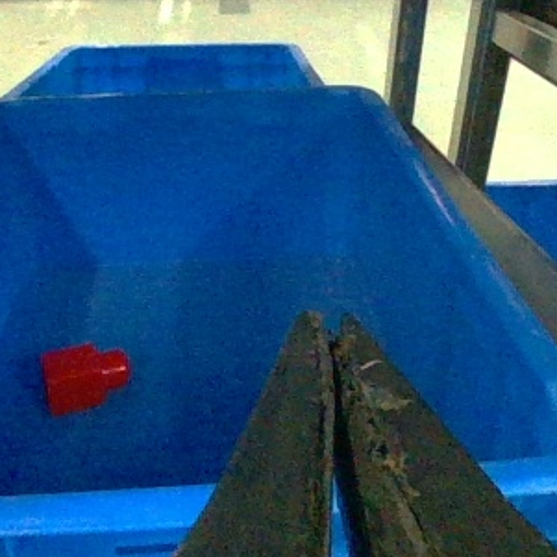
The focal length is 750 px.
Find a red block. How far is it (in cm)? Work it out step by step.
Location: (84, 374)
Opposite edges: (43, 386), (129, 368)
Span in the image = sqrt((129 - 43)^2 + (386 - 368)^2) = 88 px
True span: about 6.0 cm
Distance from the camera = focal length * true span / span in the image = 750 * 6.0 / 88 = 51.1 cm
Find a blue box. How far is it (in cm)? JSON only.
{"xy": [119, 517], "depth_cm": 22.8}
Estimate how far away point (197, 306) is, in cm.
63.1
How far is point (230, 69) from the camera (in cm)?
107.8
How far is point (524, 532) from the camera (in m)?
0.066
